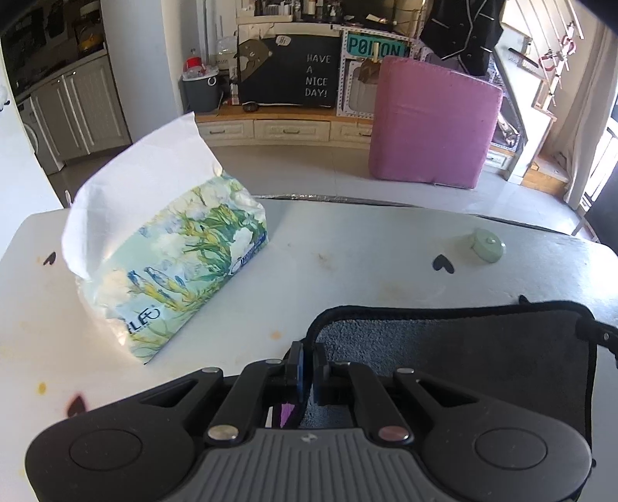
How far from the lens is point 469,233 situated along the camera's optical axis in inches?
12.78

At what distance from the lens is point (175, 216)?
0.20 metres

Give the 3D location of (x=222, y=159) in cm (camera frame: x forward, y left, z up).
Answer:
(160.0, 52.4, 74.8)

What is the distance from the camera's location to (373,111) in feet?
4.86

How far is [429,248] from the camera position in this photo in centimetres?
30.5

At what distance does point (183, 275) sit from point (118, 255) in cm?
5.4

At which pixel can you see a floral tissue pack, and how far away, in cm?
[166, 266], 19.6 cm

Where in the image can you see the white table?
(348, 247)

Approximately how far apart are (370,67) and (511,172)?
135.7cm

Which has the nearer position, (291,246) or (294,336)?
(294,336)

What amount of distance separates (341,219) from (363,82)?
1.48m

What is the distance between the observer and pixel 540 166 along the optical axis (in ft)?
5.28

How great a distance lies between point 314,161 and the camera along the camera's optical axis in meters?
1.62

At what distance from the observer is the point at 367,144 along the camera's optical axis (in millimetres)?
1667

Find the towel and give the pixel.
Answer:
(456, 348)

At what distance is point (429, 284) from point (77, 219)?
0.32 m

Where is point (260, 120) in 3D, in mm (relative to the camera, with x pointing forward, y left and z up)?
(1547, 288, 983)

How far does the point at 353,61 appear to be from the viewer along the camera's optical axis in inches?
48.29

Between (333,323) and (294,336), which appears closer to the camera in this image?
(333,323)

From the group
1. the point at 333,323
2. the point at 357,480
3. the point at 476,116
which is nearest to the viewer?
the point at 357,480
